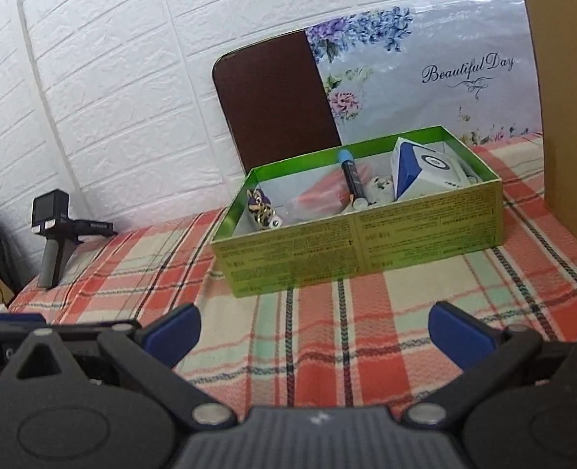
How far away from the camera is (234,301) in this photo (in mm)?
363

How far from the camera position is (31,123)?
0.613 meters

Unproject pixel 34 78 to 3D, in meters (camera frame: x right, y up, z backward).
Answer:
(-0.530, 0.309, -0.561)

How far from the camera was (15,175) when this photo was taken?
2.211 ft

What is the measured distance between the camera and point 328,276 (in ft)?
1.118

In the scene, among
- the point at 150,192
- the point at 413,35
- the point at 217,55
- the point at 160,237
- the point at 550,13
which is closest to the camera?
the point at 550,13

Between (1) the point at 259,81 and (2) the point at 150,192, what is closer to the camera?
(1) the point at 259,81

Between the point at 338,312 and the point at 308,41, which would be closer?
the point at 338,312

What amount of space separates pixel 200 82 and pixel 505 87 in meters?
0.514

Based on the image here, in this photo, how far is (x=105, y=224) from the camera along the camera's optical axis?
642 millimetres

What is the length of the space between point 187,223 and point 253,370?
39.1 cm

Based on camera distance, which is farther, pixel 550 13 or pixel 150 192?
pixel 150 192

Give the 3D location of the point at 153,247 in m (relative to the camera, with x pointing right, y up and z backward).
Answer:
(-0.221, -0.022, -0.564)

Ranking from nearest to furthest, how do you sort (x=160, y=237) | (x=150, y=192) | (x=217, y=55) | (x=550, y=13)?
1. (x=550, y=13)
2. (x=217, y=55)
3. (x=160, y=237)
4. (x=150, y=192)

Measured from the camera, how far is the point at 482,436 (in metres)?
0.046

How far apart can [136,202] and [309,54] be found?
1.407 ft

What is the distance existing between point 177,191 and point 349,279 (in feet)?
1.429

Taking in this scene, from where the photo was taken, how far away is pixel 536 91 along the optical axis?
1.578 feet

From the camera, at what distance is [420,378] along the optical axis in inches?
8.50

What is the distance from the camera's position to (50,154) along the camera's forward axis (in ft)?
2.096

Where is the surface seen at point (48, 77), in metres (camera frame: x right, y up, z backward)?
(-0.495, 0.308, -0.567)

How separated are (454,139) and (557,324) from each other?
0.874 feet

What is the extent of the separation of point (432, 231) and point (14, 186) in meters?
0.889
